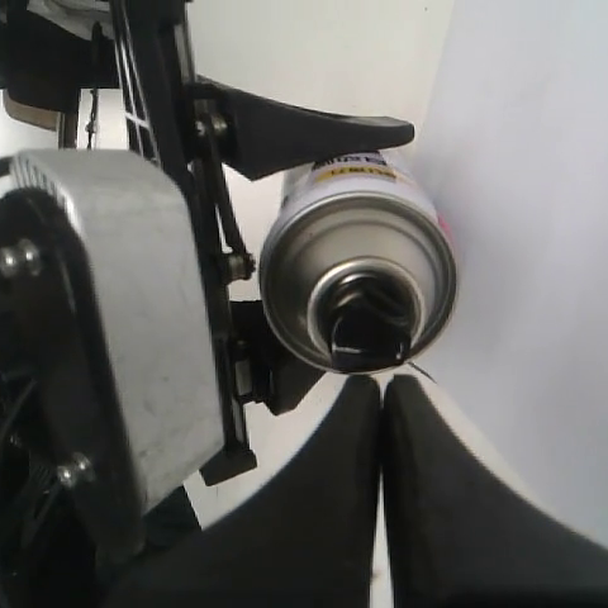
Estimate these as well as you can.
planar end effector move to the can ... left 5 millimetres / up 22 millimetres
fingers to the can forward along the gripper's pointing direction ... 39 millimetres
